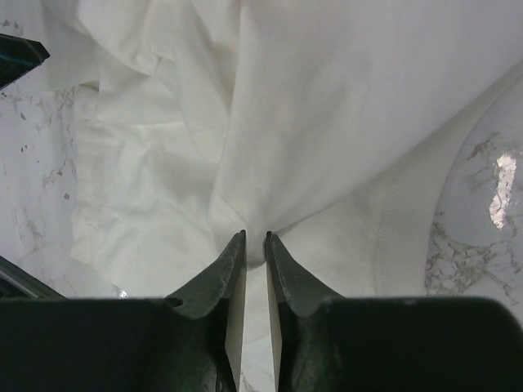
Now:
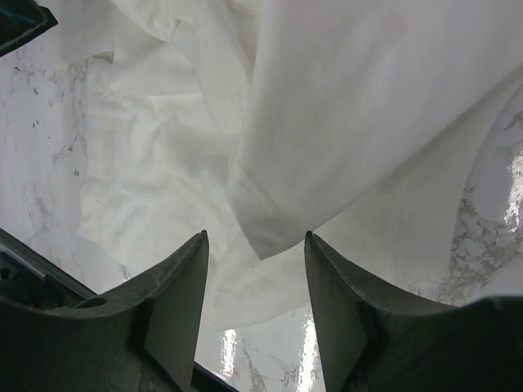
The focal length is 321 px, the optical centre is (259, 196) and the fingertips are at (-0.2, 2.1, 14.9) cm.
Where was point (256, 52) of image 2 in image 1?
[234, 88]
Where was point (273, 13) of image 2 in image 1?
[248, 53]
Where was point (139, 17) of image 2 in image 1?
[122, 54]
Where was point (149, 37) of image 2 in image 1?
[132, 71]
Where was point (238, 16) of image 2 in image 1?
[216, 54]
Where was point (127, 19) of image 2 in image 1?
[110, 55]
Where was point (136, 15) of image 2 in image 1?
[119, 52]
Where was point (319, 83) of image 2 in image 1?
[292, 119]
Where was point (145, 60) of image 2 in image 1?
[130, 91]
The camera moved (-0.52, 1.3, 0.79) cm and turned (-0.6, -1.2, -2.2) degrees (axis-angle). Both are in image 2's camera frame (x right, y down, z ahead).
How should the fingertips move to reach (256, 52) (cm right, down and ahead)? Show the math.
In image 1: (234, 88)
Lens distortion: small
With the camera's turn undone = (234, 88) rotated by (0.6, 1.2, 2.2) degrees = (245, 84)
Disparity in y = 84 − 52 = 32 px
Pixels from centre = 84 − 196 = -112 px
Depth = (focal length × move down − pixels from centre × move ahead) ÷ disparity = (321 × 1.3 − (-112) × 0.79) ÷ 32 = (417.3 − (-88.48)) ÷ 32 = 505.78 ÷ 32 = 15.8 cm
Right of the camera = (x − centre x) × depth ÷ focal length = (256 − 259) × 15.8 ÷ 321 = -0.1 cm
Down from the camera = (y − centre y) × depth ÷ focal length = (52 − 196) × 15.8 ÷ 321 = -7.1 cm
Offset = (right, down, depth) − fingertips = (-0.1, -7.1, 15.8) − (-0.2, 2.1, 14.9) = (0.1, -9.2, 0.9) cm
Would the fingertips close on that exact spot? no
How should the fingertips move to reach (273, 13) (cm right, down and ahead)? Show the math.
In image 1: (248, 53)
Lens distortion: small
With the camera's turn undone = (248, 53) rotated by (0.6, 1.2, 2.2) degrees = (260, 49)
Disparity in y = 49 − 13 = 36 px
Pixels from centre = 49 − 196 = -147 px
Depth = (focal length × move down − pixels from centre × move ahead) ÷ disparity = (321 × 1.3 − (-147) × 0.79) ÷ 36 = (417.3 − (-116.13)) ÷ 36 = 533.43 ÷ 36 = 14.8 cm
Right of the camera ≈ 0.6 cm
Down from the camera ≈ -8.6 cm
Offset = (right, down, depth) − fingertips = (0.6, -8.6, 14.8) − (-0.2, 2.1, 14.9) = (0.8, -10.7, -0.1) cm
Would the fingertips close on that exact spot? no
